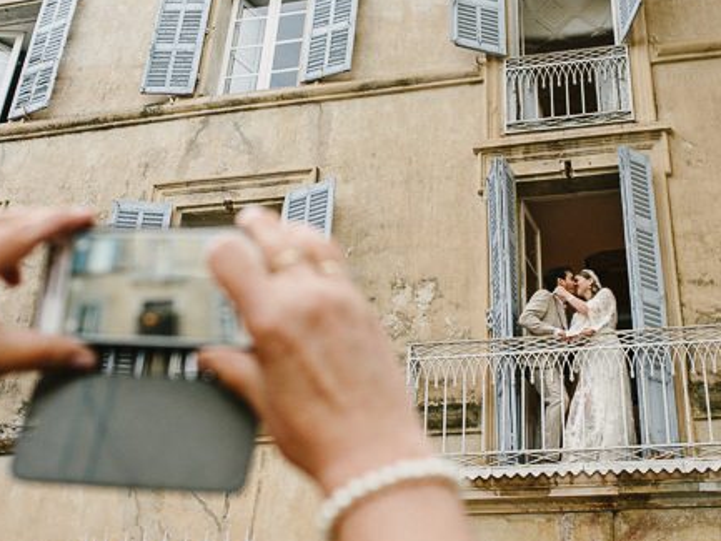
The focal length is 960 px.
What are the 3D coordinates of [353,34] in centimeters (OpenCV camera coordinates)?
(-7, -248, 1008)

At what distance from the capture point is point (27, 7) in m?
12.2

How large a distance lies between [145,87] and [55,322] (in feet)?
31.7

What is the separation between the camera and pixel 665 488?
22.0 feet

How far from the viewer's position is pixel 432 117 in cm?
941

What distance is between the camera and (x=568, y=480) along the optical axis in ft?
22.5

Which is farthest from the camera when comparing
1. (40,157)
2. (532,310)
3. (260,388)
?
(40,157)

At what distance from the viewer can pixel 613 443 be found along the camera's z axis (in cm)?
715

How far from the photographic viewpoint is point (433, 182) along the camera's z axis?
902 cm

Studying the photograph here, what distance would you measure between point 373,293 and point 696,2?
13.9ft

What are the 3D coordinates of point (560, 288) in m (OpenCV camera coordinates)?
(1.68, 0.15, 8.07)

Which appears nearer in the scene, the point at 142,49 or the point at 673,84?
the point at 673,84

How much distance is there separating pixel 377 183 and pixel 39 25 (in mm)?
5048

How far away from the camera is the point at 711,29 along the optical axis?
9036 mm

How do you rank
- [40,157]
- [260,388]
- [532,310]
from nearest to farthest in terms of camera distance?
[260,388]
[532,310]
[40,157]

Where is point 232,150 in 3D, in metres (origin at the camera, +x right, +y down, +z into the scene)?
(-1.31, -1.23, 9.89)

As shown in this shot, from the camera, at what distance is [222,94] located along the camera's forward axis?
1064 cm

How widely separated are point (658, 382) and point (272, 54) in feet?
19.6

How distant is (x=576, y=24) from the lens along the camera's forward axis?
11413mm

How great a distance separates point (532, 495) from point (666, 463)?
0.98 meters

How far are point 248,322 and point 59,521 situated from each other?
7897 millimetres

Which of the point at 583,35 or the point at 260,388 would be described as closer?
the point at 260,388

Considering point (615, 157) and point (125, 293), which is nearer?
point (125, 293)
